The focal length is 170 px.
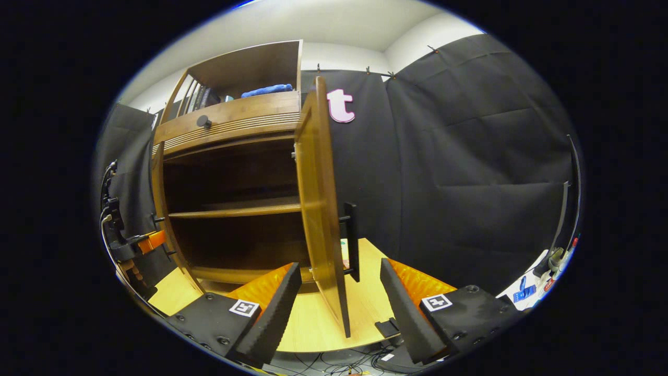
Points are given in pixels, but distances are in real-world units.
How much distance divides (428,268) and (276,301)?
1.103m

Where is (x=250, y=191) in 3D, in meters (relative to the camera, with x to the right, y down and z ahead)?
(-0.432, 0.001, 0.775)

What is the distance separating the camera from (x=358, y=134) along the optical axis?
1041 mm

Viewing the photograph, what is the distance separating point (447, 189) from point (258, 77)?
1201mm

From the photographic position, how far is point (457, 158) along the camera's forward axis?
0.656 m

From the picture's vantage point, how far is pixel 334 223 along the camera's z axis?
0.562 ft

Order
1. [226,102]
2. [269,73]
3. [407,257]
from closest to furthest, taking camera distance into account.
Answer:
[226,102] < [269,73] < [407,257]

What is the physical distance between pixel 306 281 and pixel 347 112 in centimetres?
111.7

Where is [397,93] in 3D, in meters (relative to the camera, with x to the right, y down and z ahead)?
(0.469, -0.832, 0.981)

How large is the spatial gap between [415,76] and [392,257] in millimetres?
1505

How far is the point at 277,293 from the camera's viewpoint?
8.8cm

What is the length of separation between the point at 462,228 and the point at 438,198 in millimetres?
245

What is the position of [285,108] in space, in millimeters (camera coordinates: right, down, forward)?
(-140, -267, 402)

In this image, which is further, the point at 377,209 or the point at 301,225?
the point at 377,209

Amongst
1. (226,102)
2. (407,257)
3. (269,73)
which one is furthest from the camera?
(407,257)

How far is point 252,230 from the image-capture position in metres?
0.817

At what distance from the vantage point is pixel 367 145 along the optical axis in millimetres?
1055

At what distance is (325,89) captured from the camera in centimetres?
15.8

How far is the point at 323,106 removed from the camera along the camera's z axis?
15.7 centimetres

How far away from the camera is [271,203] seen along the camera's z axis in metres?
0.547

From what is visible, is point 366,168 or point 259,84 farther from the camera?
point 366,168

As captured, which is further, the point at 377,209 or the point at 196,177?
the point at 377,209

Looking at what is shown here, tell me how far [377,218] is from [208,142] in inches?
41.83
